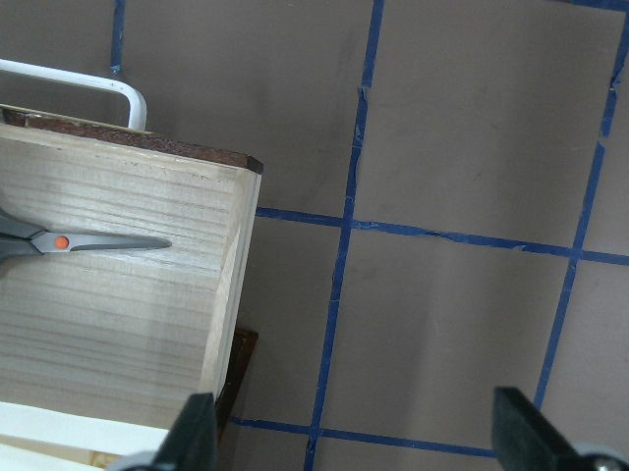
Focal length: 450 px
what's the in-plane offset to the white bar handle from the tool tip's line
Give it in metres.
left by 0.220 m and up by 0.160 m
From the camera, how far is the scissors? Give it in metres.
0.345 m
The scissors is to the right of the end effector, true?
no
